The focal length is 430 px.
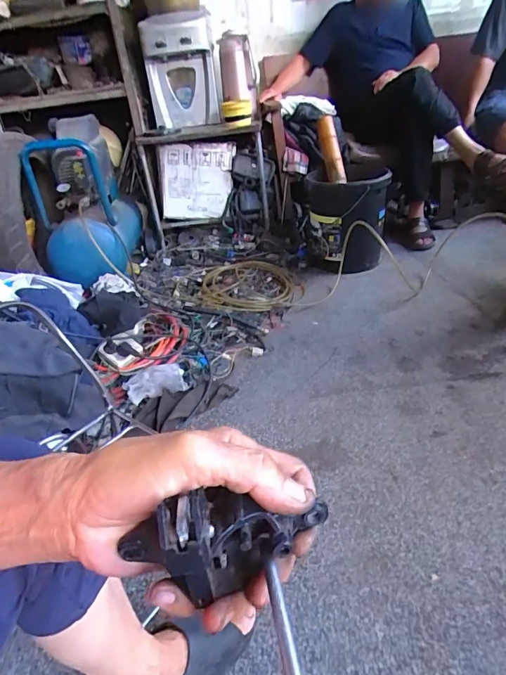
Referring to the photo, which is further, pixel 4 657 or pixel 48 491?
pixel 4 657

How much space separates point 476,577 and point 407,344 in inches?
26.16

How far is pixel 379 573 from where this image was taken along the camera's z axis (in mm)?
660

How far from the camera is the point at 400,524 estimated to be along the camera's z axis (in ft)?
2.38

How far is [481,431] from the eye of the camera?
0.88 meters

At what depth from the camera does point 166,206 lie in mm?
1790

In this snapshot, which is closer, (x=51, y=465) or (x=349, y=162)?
(x=51, y=465)

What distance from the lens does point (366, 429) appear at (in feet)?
3.03

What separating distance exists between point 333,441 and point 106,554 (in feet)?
2.44

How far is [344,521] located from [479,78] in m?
2.10

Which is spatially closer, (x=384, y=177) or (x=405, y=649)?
(x=405, y=649)

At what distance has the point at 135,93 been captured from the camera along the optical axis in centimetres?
179.3

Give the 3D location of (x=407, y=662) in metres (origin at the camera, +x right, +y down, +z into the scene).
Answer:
(0.202, 0.424, 0.556)

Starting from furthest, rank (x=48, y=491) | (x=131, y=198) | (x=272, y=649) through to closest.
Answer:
(x=131, y=198) > (x=272, y=649) > (x=48, y=491)

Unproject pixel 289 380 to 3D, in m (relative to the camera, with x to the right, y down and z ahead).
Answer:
(0.093, 0.109, 1.092)

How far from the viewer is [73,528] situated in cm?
19.9

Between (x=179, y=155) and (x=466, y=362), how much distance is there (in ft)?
4.22

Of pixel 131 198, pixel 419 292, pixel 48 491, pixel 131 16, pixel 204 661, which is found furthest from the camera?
pixel 131 198

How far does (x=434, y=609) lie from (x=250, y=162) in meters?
1.58

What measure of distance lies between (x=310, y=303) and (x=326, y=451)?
66.4 cm

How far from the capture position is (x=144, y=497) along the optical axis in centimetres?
18.4

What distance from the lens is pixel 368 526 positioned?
73.1 cm

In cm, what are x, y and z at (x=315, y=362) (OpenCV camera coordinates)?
(17.0, 6.8, 115.3)
